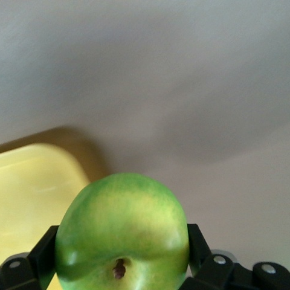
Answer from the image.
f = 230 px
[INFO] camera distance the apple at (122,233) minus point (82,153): -14 cm
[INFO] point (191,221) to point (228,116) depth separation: 8 cm
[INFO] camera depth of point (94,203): 12 cm
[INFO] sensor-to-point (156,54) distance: 20 cm
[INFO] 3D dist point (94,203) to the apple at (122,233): 2 cm
